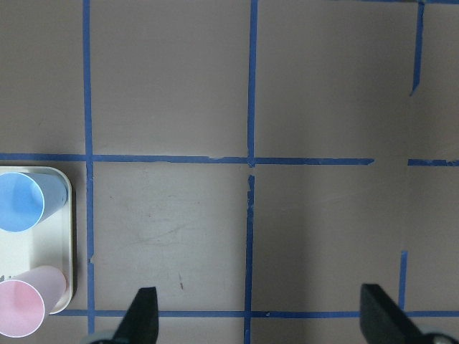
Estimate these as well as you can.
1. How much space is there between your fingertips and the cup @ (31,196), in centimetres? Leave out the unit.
44.1
